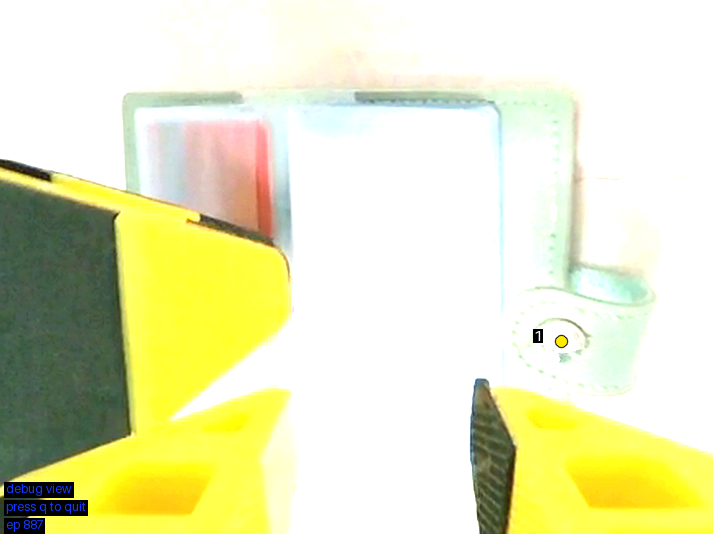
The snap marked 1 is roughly 1.2 centimeters across.
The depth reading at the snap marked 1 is 15.2 centimeters.
